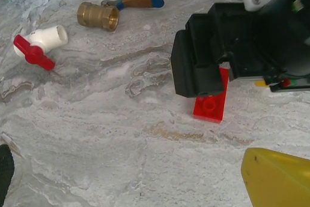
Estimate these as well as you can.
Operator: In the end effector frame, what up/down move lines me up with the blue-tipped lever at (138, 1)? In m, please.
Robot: up by 0.012 m
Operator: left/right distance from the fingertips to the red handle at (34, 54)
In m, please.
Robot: left by 0.128 m
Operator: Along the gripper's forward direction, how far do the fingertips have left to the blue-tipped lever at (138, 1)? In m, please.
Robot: 0.309 m
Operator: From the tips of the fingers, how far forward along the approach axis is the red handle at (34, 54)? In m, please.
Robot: 0.243 m
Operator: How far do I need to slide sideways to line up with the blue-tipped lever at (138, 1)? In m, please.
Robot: right by 0.021 m
